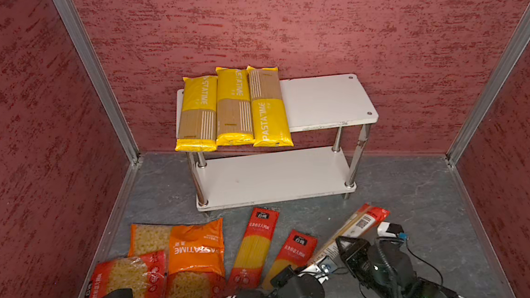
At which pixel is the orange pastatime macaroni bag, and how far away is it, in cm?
(198, 243), 93.1 cm
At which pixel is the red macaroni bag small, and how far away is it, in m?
(144, 275), 0.865 m
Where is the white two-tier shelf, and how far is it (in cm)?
(339, 101), 87.1 cm
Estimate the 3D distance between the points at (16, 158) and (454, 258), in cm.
114.1
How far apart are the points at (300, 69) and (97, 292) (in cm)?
82.2
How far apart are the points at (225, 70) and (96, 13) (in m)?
0.36
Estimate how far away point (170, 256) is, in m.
0.92
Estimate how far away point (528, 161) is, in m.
0.91
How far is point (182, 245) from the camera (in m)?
0.92
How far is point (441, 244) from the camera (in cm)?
100.3
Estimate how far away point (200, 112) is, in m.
0.80
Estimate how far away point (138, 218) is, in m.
1.06
